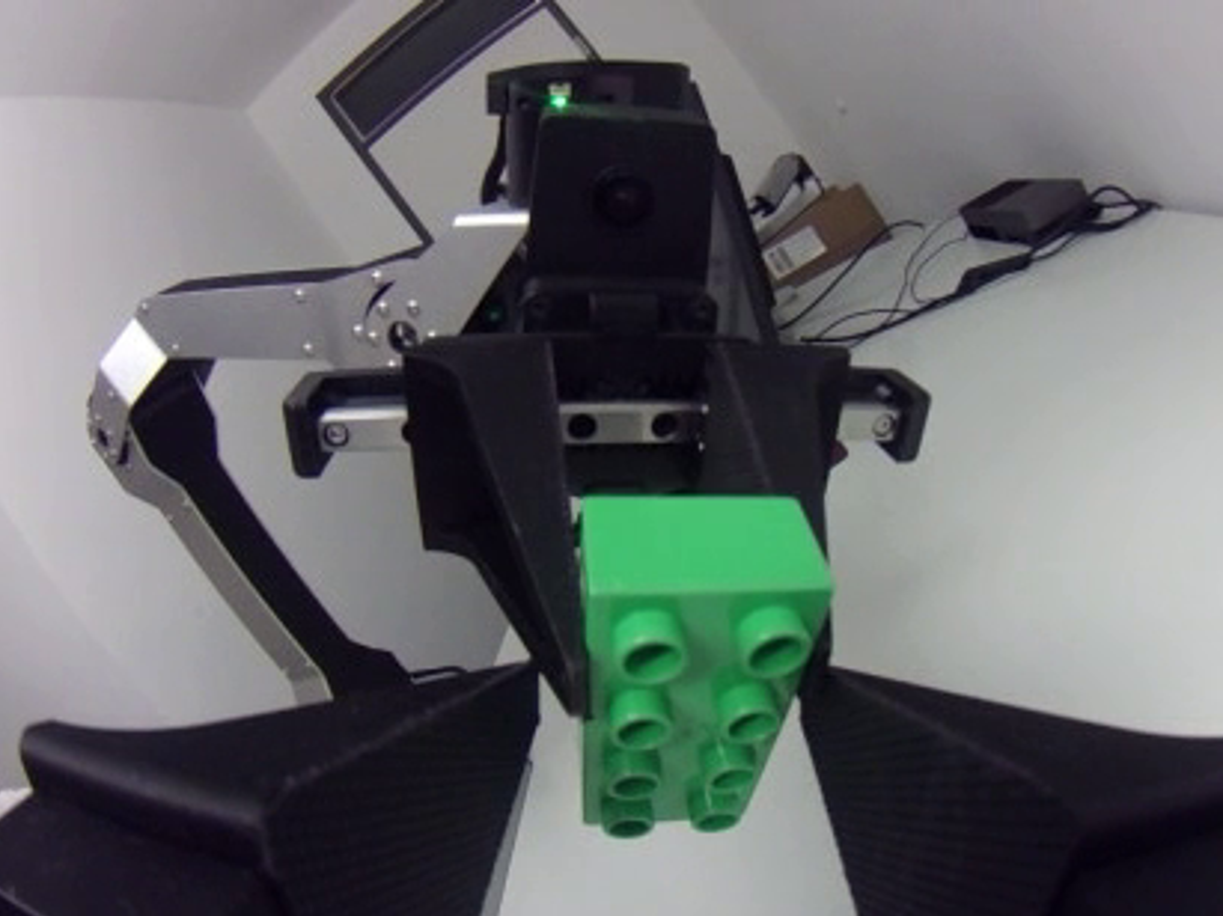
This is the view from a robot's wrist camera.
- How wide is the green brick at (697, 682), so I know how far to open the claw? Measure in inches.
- 1.1 in
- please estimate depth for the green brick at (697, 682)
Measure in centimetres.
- 9.0 cm
